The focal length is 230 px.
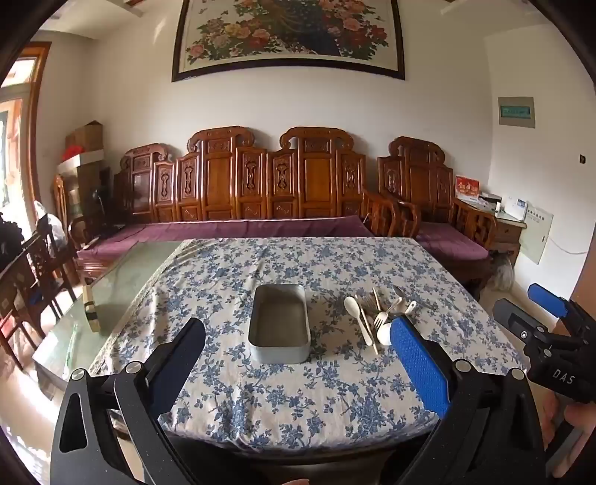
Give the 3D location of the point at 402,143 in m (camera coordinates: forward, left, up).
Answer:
(1.451, -0.789, 0.831)

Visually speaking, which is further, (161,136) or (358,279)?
(161,136)

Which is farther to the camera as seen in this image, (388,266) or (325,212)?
(325,212)

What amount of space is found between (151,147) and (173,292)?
148.2 centimetres

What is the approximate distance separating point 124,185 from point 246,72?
1.350 meters

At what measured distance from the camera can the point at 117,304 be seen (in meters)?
0.533

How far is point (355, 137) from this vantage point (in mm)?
1480

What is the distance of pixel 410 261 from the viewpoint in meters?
0.796

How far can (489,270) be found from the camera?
3.699 feet

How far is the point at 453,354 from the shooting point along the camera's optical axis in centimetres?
40.1

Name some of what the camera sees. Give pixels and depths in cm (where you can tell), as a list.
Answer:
- empty grey metal tin [279, 353]: 39.8 cm
- carved wooden sofa [260, 186]: 153.1 cm
- small brush [89, 309]
- blue-flowered cloth [298, 391]: 36.0 cm

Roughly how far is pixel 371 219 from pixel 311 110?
880 millimetres

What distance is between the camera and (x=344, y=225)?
142.5cm

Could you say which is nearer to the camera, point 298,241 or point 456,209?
point 298,241

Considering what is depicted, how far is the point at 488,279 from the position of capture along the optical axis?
122.3cm

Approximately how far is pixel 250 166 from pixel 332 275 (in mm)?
1129

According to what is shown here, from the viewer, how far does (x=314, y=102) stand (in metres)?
1.374

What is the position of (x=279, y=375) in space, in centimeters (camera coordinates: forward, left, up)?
(39.2, 3.4, -23.1)
